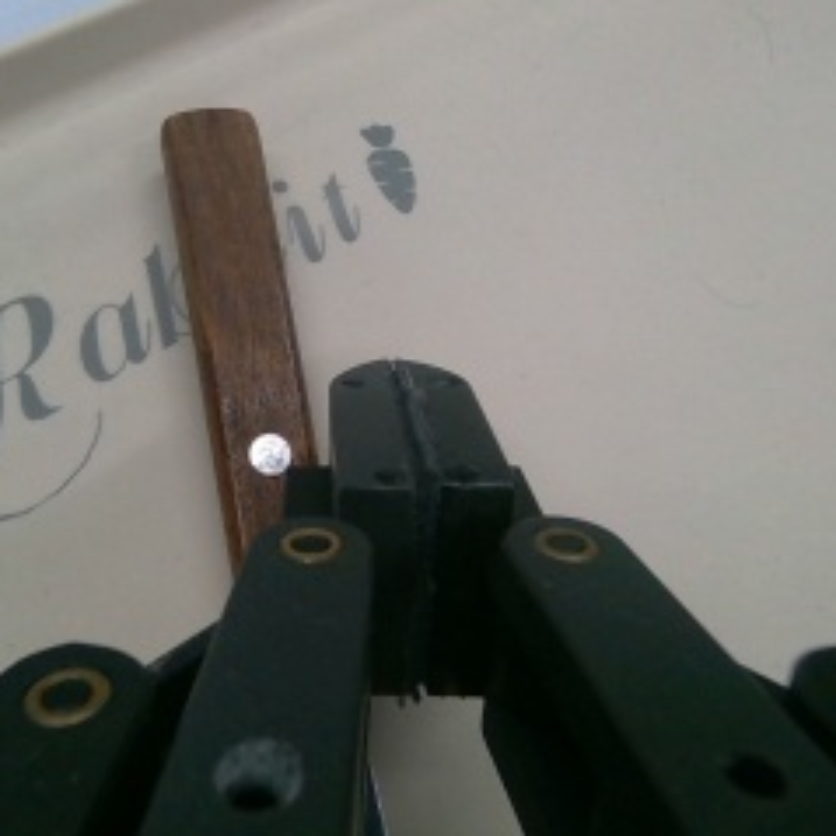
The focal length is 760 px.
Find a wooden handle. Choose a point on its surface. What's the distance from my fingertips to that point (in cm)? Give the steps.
Where the fingertips would meet: pixel (382, 430), depth ≈ 11.2 cm
Wooden handle: pixel (246, 341), depth ≈ 10.0 cm
Ahead = object depth − fingertip depth = 10.0 − 11.2 = -1.2 cm
Right of the fingertips ≈ -1.9 cm
Down from the fingertips ≈ -1.2 cm
Total distance = √(ahead² + right² + down²) = √((-1.2)² + (-1.9)² + (-1.2)²) = 2.5 cm
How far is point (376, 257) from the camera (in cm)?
13.3
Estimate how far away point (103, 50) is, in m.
0.135
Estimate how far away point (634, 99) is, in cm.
15.6
